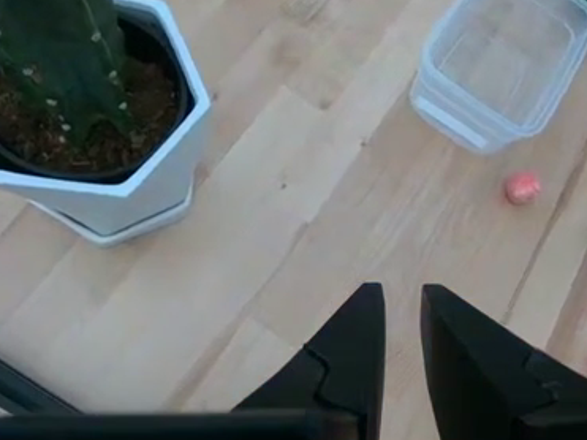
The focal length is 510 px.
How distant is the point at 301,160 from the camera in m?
0.45

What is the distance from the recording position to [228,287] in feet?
1.37

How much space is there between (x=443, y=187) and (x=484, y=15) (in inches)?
7.97

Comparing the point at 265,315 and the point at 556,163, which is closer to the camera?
the point at 265,315

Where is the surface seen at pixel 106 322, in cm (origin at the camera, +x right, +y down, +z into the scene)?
(-13.7, 7.6, 40.0)

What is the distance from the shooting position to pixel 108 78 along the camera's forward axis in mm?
266

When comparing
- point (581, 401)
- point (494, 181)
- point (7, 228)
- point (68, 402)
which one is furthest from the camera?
point (494, 181)

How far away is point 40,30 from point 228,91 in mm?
250

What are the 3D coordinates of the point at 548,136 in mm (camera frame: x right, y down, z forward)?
(258, -85, 491)

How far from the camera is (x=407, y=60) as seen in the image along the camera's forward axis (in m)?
0.50

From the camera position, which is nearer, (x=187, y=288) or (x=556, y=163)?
(x=187, y=288)

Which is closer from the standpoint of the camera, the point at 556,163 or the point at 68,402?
the point at 68,402

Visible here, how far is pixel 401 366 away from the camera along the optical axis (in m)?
0.41

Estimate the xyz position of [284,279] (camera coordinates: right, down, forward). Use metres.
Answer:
(-0.006, 0.048, 0.422)

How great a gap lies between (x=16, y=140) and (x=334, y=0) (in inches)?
12.97

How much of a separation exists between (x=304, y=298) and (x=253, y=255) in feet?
0.18

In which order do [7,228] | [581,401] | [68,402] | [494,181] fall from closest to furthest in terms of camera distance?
[581,401] → [68,402] → [7,228] → [494,181]

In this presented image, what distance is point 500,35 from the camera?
1.701ft

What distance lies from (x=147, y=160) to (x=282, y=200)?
0.16m

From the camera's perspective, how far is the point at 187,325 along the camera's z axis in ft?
1.33

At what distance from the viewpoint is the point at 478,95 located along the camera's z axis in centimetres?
49.5

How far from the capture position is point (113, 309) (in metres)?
0.40

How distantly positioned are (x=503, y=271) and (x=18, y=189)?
375mm
